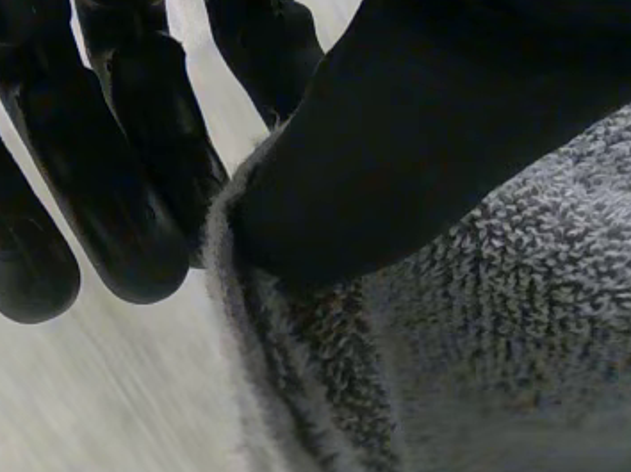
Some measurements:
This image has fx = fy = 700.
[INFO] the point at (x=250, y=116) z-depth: 85.9 cm
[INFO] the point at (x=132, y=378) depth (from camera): 70.9 cm
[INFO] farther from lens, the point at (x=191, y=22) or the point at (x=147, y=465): the point at (x=191, y=22)
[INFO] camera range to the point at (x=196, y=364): 74.7 cm
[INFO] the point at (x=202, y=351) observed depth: 75.5 cm
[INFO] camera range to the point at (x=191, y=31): 84.8 cm
